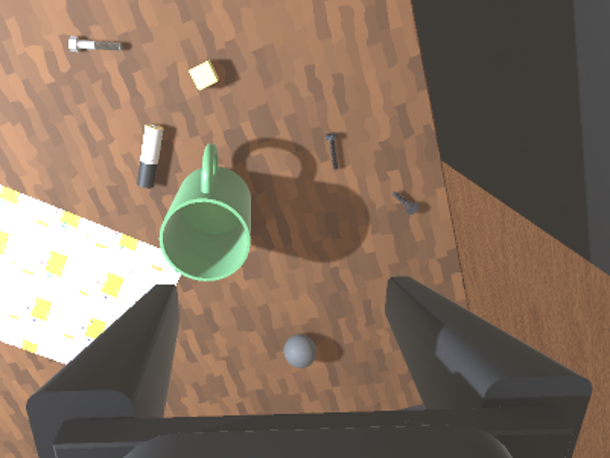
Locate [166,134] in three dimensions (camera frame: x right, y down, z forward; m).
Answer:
(-0.146, -0.100, 0.448)

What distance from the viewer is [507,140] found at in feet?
3.153

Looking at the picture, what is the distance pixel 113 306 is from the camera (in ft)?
1.724

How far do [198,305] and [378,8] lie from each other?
1.238 feet

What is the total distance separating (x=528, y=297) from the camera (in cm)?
169.0

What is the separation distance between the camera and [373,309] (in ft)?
1.848

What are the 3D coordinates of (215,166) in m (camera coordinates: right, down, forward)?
(-0.092, -0.064, 0.440)

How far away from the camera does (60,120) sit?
430 millimetres

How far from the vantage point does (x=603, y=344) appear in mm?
1807

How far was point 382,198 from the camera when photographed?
50.4cm

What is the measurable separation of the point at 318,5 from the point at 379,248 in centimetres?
26.8

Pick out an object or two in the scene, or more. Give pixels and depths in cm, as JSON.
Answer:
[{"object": "bolt", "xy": [332, 146], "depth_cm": 46.6}, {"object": "mug", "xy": [209, 227], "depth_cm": 49.2}, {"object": "battery", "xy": [149, 155], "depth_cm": 43.7}, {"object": "block", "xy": [204, 75], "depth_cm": 41.0}]

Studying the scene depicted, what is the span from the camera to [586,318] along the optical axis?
1.751 metres

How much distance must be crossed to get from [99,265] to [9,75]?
22.6 cm
